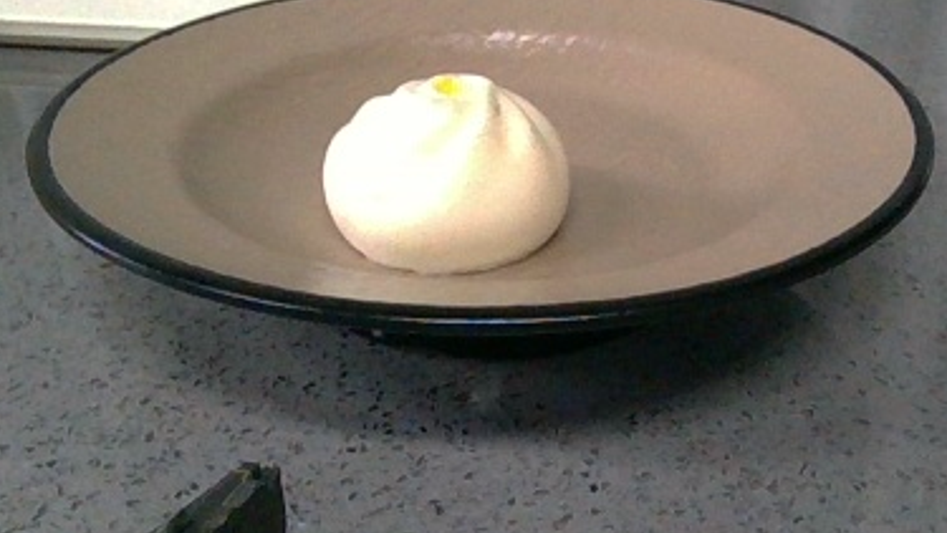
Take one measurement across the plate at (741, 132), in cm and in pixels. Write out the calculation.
Real size ≈ 20.1 cm
Opposite edges: (29, 164), (930, 164)
Size in pixels = 930 − 29 = 901 px
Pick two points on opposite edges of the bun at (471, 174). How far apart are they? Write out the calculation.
Real size ≈ 5.7 cm
Opposite edges: (321, 174), (566, 174)
Size in pixels = 566 − 321 = 245 px
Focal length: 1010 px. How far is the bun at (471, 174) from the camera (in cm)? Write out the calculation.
Depth = focal length × real size ÷ size in pixels = 1010 × 5.7 ÷ 245 = 23.5 cm
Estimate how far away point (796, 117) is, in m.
0.281
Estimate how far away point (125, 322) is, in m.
0.256
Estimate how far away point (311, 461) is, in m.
0.211
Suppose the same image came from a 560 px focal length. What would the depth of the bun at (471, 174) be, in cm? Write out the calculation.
Depth = focal length × real size ÷ size in pixels = 560 × 5.7 ÷ 245 = 13.0 cm
